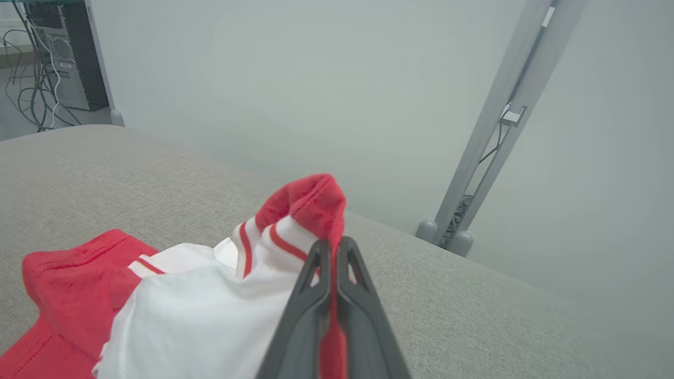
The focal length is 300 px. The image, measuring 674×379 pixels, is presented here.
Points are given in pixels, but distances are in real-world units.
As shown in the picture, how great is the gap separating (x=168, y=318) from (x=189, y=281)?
1.8 cm

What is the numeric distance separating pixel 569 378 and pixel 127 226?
0.42 metres

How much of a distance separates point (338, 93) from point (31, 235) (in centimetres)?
51.2

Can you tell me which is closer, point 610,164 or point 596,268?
point 610,164

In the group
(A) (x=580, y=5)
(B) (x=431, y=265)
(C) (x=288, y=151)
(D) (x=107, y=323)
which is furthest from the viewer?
(C) (x=288, y=151)

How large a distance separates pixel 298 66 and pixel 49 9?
4.628 ft

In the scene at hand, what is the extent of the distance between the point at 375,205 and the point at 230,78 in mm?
438

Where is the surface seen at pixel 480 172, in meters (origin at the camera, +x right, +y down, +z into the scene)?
(0.273, -0.031, 0.577)

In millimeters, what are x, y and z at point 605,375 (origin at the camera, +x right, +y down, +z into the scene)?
(234, 161, 237)

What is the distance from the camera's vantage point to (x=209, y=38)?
675 mm

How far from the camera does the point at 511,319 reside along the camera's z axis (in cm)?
27.9

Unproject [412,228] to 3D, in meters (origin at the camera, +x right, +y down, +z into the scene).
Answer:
(0.170, 0.089, 0.673)

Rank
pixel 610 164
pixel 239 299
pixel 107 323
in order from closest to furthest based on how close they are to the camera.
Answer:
1. pixel 239 299
2. pixel 107 323
3. pixel 610 164

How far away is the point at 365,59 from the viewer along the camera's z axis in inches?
22.33

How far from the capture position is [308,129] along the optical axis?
0.67 meters

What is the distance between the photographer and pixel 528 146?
1.705ft

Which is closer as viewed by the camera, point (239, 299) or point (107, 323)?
point (239, 299)

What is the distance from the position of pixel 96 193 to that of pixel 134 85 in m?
0.65

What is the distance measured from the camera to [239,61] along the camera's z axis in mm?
669

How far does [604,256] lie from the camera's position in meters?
0.53

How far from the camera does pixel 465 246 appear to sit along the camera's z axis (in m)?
0.64

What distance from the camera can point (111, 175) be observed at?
370 mm
